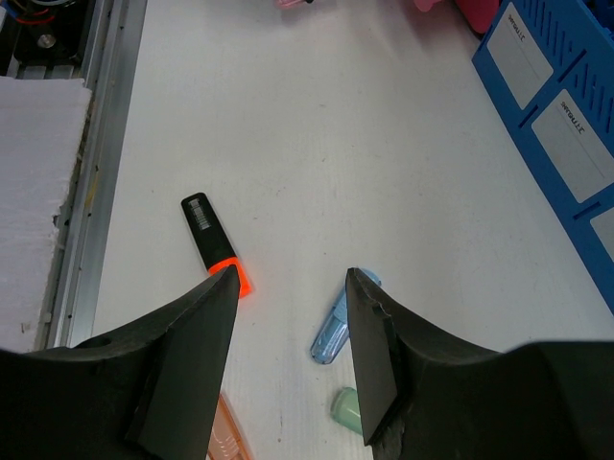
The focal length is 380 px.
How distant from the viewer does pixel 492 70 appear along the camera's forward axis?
390 mm

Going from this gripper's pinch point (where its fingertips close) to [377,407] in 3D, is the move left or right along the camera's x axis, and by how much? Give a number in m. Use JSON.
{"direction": "right", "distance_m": 0.023}

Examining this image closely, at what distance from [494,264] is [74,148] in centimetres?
41.6

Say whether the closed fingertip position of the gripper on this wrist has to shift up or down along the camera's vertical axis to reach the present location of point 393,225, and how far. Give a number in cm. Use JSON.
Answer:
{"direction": "up", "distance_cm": 2.6}

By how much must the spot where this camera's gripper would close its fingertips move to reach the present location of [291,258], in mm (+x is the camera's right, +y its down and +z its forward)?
(-8, 3, 185)

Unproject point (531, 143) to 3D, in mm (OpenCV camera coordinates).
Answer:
(217, -89, 359)

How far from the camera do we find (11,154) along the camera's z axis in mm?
365

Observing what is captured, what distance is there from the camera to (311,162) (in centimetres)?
37.0

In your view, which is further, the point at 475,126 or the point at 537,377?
the point at 475,126

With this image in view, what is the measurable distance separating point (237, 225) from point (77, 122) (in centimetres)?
20.5

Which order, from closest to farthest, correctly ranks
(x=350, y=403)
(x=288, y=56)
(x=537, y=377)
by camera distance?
(x=537, y=377) < (x=350, y=403) < (x=288, y=56)

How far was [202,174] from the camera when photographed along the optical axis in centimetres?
36.3

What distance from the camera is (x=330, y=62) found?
1.369ft

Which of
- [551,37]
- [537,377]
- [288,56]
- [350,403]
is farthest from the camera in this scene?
[288,56]

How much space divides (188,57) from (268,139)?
143 millimetres

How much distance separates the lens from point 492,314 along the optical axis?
1.047ft

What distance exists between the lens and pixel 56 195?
35.0 cm

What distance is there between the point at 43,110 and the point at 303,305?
33.7 centimetres

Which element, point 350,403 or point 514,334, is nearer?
point 350,403

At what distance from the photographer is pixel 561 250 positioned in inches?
13.44

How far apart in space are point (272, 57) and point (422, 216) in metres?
0.242

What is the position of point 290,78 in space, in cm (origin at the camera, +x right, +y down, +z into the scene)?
(-1.9, -17.2, 40.8)

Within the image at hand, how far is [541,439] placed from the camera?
34mm

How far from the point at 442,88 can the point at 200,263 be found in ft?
1.030

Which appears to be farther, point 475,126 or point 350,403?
point 475,126

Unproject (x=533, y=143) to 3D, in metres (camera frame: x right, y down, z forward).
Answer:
(0.217, -0.089, 0.357)

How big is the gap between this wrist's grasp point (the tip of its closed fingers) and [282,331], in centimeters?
17.4
